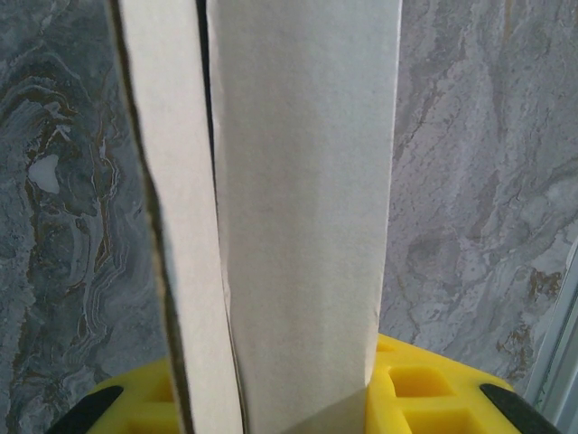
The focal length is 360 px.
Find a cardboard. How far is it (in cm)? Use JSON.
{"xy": [303, 70], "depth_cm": 5.3}
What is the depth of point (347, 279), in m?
0.060
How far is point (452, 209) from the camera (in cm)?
18.6
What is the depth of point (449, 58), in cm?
16.9
